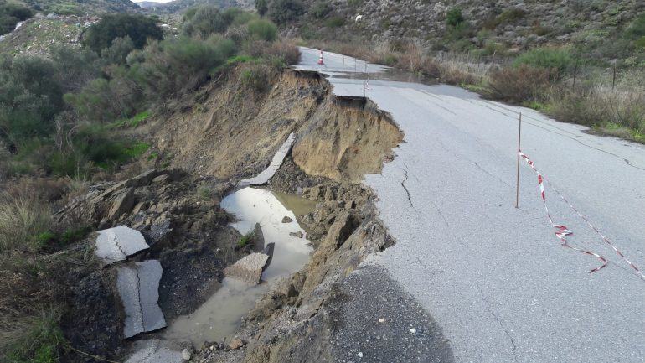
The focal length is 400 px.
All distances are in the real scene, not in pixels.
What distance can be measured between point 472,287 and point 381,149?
5559 mm

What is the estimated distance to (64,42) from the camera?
3891 centimetres

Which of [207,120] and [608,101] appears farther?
[207,120]

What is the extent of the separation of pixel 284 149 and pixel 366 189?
20.2ft

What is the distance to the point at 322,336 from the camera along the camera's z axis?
3.26 meters

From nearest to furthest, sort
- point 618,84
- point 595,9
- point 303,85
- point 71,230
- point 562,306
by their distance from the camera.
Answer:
1. point 562,306
2. point 71,230
3. point 618,84
4. point 303,85
5. point 595,9

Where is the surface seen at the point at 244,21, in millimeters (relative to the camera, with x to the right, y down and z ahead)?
(-5658, -11559, 28891)

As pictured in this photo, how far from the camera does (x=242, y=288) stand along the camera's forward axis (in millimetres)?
7047

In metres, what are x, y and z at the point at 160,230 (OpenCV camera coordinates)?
(-3.27, 0.98, 8.06)

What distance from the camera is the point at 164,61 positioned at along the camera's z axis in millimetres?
19078

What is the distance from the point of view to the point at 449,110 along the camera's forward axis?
35.0 ft

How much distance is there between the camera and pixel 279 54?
689 inches

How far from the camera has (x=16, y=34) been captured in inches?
1694

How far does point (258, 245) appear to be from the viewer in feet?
27.3

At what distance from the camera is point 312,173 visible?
10.9 metres

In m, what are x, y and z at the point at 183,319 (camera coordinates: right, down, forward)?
(-2.20, 2.18, 6.30)

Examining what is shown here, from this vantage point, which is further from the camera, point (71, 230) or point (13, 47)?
point (13, 47)

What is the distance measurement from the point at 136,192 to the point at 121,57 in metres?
22.4

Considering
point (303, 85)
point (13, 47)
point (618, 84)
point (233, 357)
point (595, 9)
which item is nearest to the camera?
point (233, 357)

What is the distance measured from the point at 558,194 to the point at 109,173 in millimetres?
15017

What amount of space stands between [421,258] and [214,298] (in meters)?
4.06

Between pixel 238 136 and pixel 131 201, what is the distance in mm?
6070

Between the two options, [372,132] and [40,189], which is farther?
[40,189]
